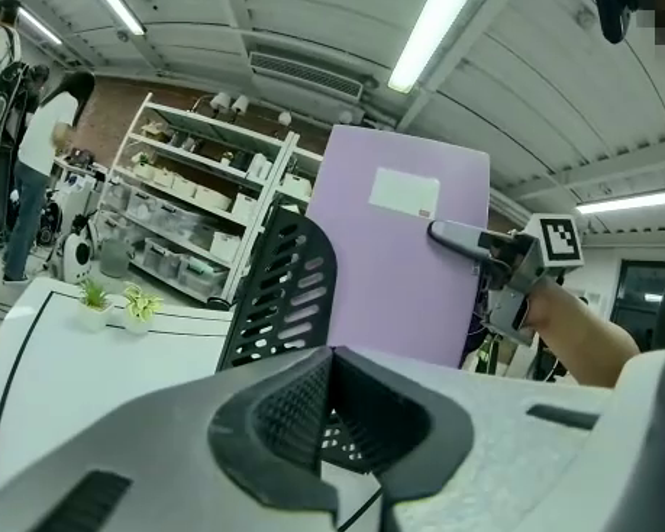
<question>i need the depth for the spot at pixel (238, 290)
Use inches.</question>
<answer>83.1 in</answer>
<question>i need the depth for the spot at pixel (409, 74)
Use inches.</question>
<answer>50.2 in</answer>
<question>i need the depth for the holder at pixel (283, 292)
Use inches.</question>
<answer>11.2 in</answer>
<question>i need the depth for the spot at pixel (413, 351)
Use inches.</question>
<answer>10.5 in</answer>
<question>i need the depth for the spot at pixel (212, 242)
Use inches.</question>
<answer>77.9 in</answer>
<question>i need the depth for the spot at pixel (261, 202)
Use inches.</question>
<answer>78.9 in</answer>
